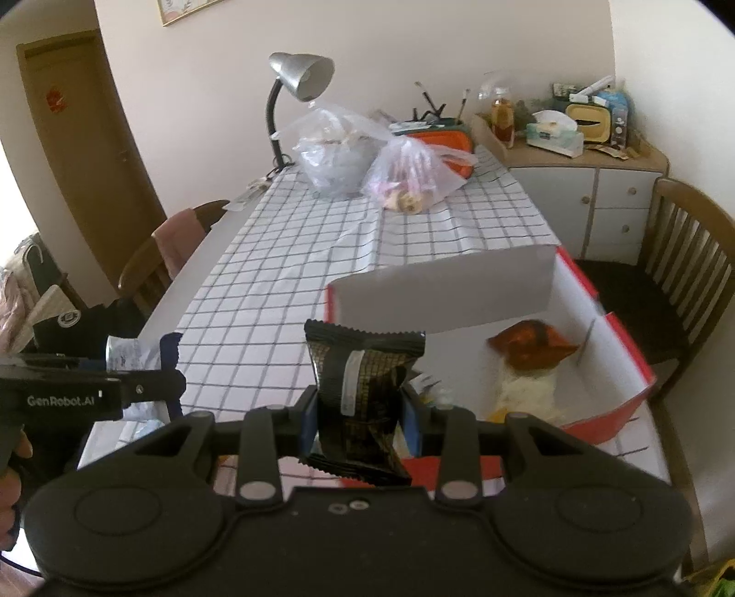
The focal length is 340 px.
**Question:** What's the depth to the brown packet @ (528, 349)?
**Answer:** About 30.8 centimetres.

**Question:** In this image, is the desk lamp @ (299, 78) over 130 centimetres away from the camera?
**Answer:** Nope.

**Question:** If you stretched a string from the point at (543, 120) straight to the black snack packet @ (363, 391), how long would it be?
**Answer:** About 102.5 centimetres.

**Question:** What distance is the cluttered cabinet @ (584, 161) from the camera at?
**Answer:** About 74.6 centimetres.

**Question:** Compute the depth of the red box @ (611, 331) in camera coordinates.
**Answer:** About 26.0 centimetres.

